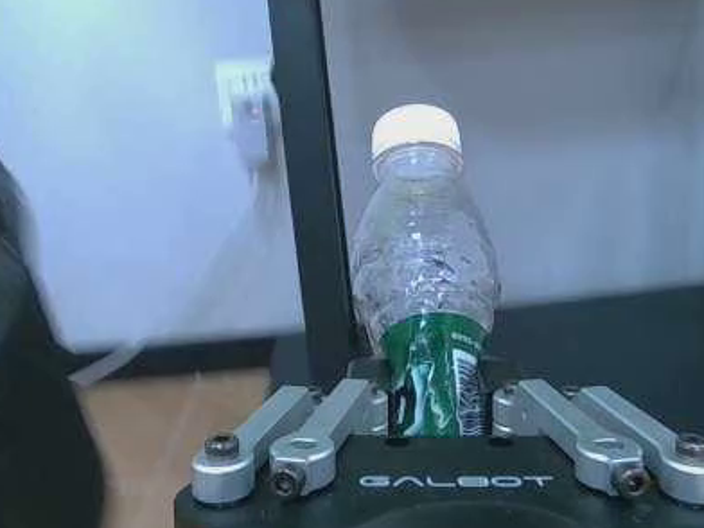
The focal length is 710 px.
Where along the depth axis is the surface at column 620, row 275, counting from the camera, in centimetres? 97 centimetres.
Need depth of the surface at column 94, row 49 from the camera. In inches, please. 35 inches.
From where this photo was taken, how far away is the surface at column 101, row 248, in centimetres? 98 centimetres.
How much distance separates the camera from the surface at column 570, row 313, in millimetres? 904 millimetres.
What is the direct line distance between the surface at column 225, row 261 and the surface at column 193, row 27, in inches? 12 inches.
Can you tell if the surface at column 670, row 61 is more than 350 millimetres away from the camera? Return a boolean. True
